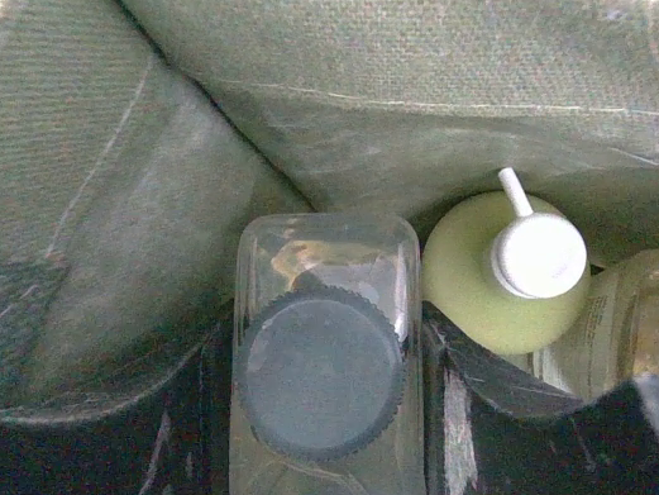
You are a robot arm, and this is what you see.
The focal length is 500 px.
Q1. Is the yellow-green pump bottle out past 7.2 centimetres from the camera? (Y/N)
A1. Y

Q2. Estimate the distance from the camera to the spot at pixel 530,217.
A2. ~17.2 centimetres

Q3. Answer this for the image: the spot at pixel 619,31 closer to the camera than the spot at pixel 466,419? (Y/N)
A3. Y

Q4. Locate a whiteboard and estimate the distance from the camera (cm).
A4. There isn't a whiteboard in this view.

